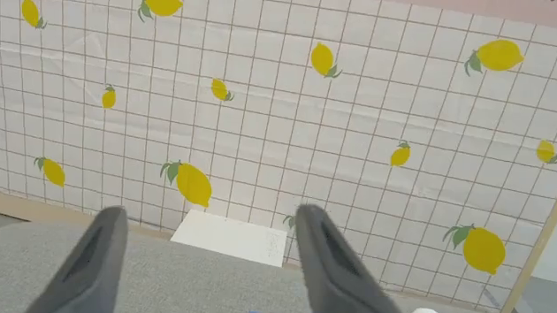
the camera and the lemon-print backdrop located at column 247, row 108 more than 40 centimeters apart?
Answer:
Yes.
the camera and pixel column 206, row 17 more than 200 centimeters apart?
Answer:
No.
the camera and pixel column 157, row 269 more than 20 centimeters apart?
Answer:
Yes.
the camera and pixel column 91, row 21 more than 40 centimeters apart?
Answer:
Yes.
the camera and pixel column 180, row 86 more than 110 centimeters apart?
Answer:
No.
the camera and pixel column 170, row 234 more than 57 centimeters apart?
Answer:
Yes.
